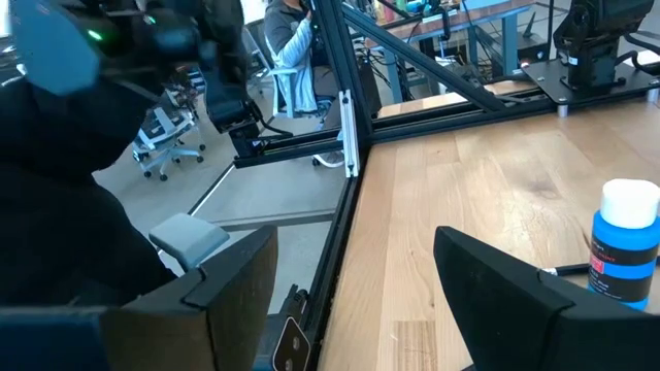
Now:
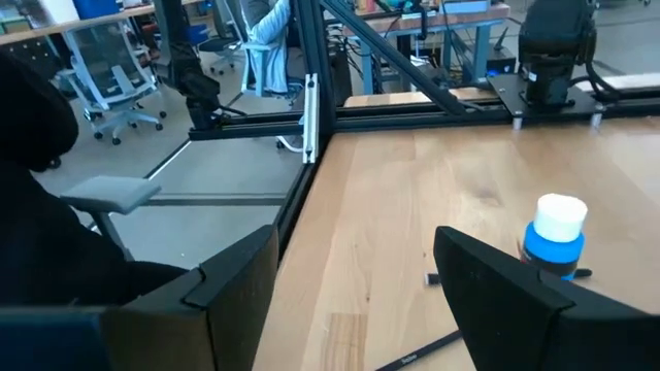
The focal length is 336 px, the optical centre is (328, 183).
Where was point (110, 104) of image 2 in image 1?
[155, 144]
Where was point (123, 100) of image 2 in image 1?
[166, 138]
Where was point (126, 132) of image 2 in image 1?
[171, 168]
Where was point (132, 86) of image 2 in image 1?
[173, 124]
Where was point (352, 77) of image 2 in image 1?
[379, 87]
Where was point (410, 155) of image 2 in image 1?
[454, 156]
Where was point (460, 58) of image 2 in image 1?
[487, 51]
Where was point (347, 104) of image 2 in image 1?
[380, 115]
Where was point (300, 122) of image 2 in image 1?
[338, 138]
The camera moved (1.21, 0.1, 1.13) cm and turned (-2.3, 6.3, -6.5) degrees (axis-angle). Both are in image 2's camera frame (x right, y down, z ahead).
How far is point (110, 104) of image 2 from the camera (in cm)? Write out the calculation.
Match in image 1: (155, 144)
Lens distortion: small
Corrected for the turn = (155, 144) rotated by (2.3, -6.3, 6.5) degrees = (111, 104)
Disparity in x = 111 - 110 = 1 px, too small to triangulate
Depth by eye ≈ 312.8 cm
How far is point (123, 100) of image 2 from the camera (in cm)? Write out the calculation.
Match in image 1: (166, 138)
Lens distortion: small
Corrected for the turn = (166, 138) rotated by (2.3, -6.3, 6.5) degrees = (124, 99)
Disparity in x = 124 - 123 = 1 px, too small to triangulate
Depth by eye ≈ 317.1 cm
